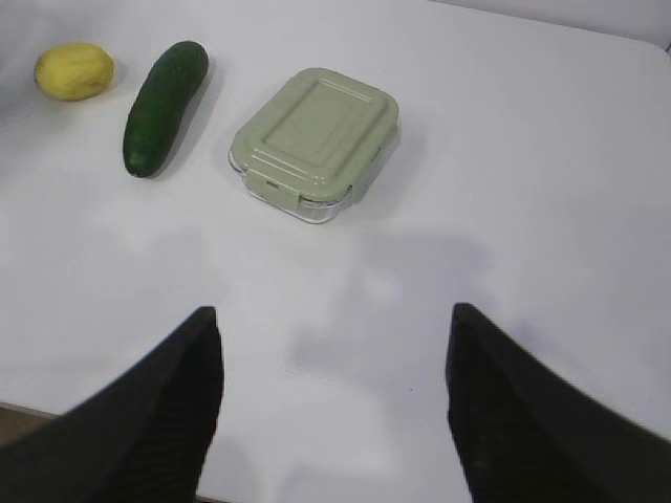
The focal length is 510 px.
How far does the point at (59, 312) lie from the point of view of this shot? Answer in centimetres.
The depth is 36.0 cm.
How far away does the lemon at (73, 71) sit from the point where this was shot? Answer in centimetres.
That's 44.9 cm.
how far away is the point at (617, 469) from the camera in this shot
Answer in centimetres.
Estimated at 6.1 cm.
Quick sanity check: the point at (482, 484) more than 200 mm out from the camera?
No.
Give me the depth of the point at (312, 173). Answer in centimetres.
It's 37.6 cm away.
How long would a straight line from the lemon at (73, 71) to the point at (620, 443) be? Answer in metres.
Roughly 0.493 m.
